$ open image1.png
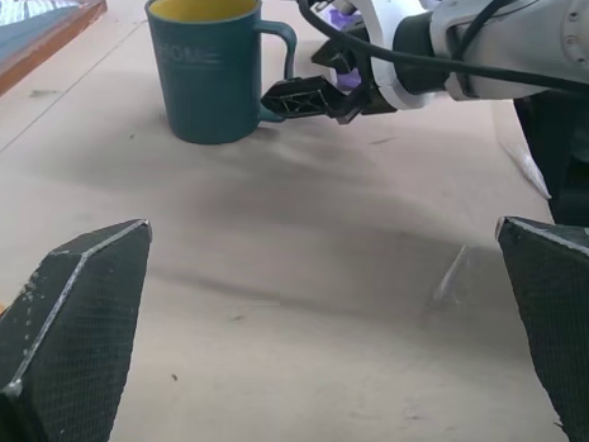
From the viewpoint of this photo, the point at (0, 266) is 26.6 centimeters away.
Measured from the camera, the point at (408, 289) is 25.6 centimeters away.
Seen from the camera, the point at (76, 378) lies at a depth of 6.7 centimeters.
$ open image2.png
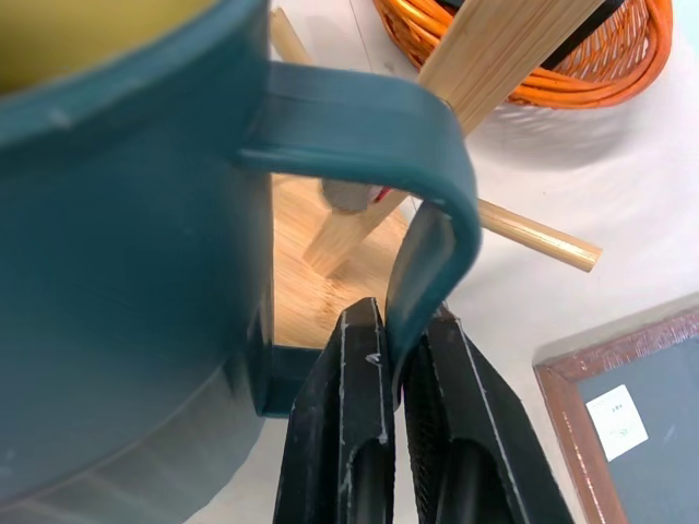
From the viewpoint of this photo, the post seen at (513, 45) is 9.3 centimeters away.
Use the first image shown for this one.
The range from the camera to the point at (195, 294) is 25.3 centimeters.
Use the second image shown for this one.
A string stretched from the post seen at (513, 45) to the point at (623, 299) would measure 27.6 centimeters.
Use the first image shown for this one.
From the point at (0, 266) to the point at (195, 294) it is 11.1 centimeters.
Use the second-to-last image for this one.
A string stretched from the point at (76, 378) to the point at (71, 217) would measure 25.6 centimeters.
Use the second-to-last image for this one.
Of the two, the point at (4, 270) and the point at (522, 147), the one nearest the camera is the point at (4, 270).
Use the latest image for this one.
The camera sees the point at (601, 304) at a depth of 29.9 centimeters.
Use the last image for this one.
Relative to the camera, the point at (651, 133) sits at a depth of 36.4 centimeters.
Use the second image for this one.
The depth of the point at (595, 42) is 29.2 centimeters.
